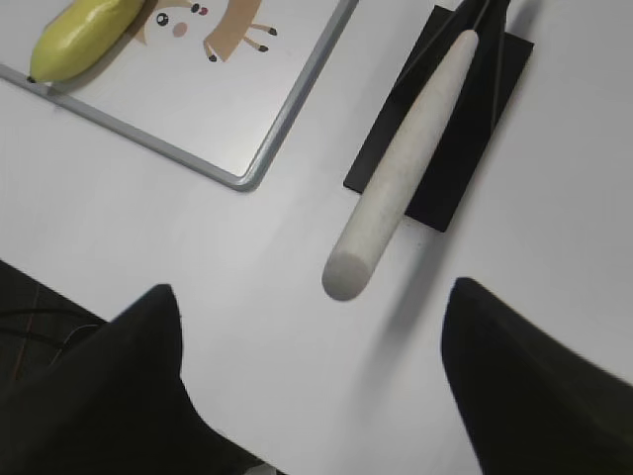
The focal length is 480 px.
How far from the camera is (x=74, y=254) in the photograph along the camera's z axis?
344 mm

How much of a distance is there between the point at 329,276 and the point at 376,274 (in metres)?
0.139

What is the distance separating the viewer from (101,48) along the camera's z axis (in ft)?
1.168

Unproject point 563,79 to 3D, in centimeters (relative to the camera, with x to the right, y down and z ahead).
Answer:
(17.3, -9.9, 34.7)

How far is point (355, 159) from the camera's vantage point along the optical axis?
1.126ft

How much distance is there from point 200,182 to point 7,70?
0.179 meters

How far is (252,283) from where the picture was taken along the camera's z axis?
0.332 metres

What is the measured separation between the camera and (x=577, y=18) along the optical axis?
355 millimetres

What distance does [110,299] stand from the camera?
0.335m

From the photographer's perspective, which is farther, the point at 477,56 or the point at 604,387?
the point at 477,56

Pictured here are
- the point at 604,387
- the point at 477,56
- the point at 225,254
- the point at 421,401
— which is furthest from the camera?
the point at 225,254

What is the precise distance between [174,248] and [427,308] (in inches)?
7.00

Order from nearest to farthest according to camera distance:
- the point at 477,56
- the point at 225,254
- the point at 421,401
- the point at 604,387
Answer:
the point at 604,387
the point at 477,56
the point at 421,401
the point at 225,254

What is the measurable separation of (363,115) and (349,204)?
0.068 m

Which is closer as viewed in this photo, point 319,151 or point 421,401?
point 421,401

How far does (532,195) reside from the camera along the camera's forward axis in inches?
13.05

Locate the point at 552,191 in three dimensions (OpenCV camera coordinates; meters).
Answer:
(0.158, -0.019, 0.331)

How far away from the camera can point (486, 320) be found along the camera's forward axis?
95mm

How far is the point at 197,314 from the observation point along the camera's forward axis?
0.329 m

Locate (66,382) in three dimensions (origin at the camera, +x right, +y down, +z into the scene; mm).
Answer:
(-38, 25, 75)

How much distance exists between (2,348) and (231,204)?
1.111 m

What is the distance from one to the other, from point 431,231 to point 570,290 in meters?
0.095
